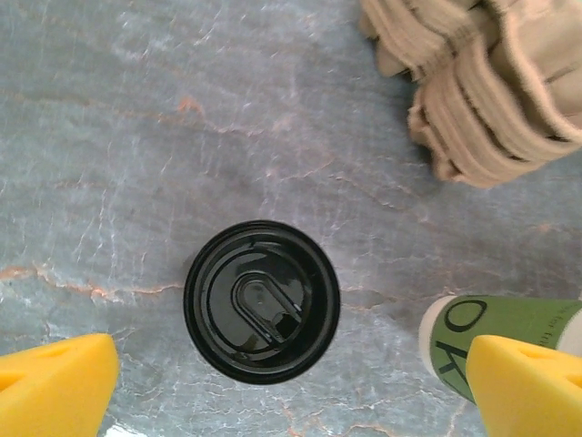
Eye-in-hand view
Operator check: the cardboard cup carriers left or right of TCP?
right
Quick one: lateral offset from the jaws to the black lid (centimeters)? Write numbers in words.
two centimetres to the left
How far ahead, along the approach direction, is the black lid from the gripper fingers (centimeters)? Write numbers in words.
eleven centimetres
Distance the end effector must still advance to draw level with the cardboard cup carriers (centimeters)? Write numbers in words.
eighteen centimetres
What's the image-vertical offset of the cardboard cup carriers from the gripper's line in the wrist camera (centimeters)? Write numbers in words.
five centimetres up
